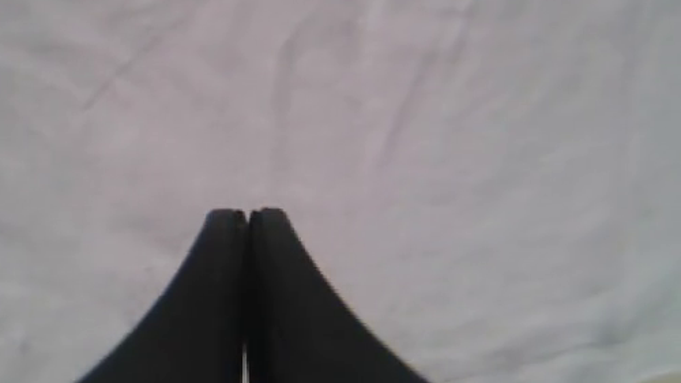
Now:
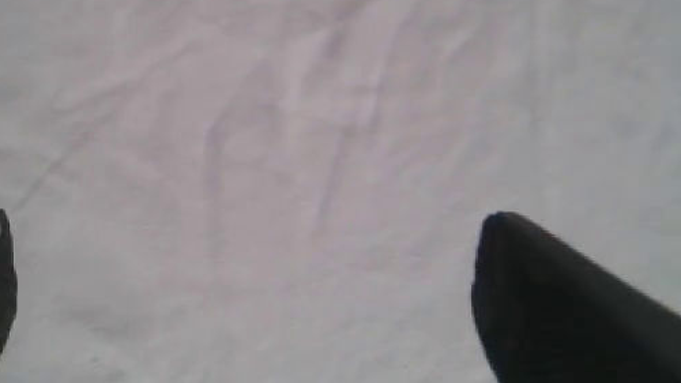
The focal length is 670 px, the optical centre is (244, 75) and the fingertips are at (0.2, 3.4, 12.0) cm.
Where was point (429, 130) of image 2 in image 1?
[514, 61]
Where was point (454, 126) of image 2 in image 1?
[541, 59]
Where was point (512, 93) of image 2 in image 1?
[608, 28]
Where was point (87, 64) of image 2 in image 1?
out of view
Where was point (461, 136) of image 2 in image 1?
[546, 71]
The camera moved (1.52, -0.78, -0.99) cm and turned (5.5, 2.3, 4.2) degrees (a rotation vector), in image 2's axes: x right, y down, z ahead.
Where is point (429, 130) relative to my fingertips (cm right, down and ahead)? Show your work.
Match in image 1: (514, 61)
Lens distortion: small
Without the rotation = (514, 61) rotated by (-5.5, -2.3, -4.2) degrees = (484, 107)
Parallax in x = 484 - 429 = 55 px
Pixels from centre = 484 - 244 = 240 px
Depth = (focal length × move right - pixels from centre × move ahead) / parallax = (670 × 1.52 - 240 × (-0.99)) / 55 = (1018.4 - (-237.6)) / 55 = 1256 / 55 = 22.8 cm
Right of the camera = (x - centre x) × depth / focal length = (429 - 244) × 22.8 / 670 = 6.3 cm
Down from the camera = (y - centre y) × depth / focal length = (130 - 75) × 22.8 / 670 = 1.9 cm
From the fingertips = (right, down, depth) - fingertips = (6.3, 1.9, 22.8) - (0.2, 3.4, 12.0) = (6.1, -1.5, 10.8) cm
Is that point where the fingertips would close? no
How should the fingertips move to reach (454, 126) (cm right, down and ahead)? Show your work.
Match in image 1: (541, 59)
Lens distortion: small
Without the rotation = (541, 59) rotated by (-5.5, -2.3, -4.2) degrees = (510, 103)
Parallax in x = 510 - 454 = 56 px
Pixels from centre = 510 - 244 = 266 px
Depth = (focal length × move right - pixels from centre × move ahead) / parallax = (670 × 1.52 - 266 × (-0.99)) / 56 = (1018.4 - (-263.34)) / 56 = 1281.74 / 56 = 22.9 cm
Right of the camera = (x - centre x) × depth / focal length = (454 - 244) × 22.9 / 670 = 7.2 cm
Down from the camera = (y - centre y) × depth / focal length = (126 - 75) × 22.9 / 670 = 1.7 cm
From the fingertips = (right, down, depth) - fingertips = (7.2, 1.7, 22.9) - (0.2, 3.4, 12.0) = (7.0, -1.7, 10.9) cm
Is that point where the fingertips would close? no
